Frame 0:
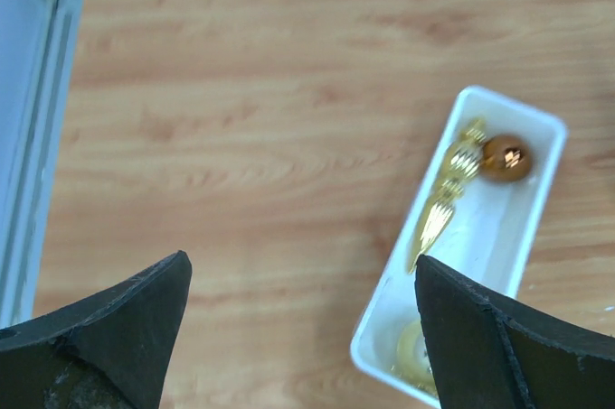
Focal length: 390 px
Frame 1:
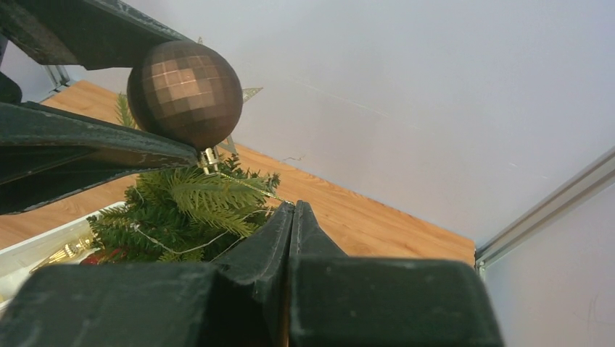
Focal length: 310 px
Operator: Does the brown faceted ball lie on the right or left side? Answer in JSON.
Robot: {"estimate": "left"}
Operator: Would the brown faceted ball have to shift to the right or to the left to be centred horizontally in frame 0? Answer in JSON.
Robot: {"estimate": "left"}
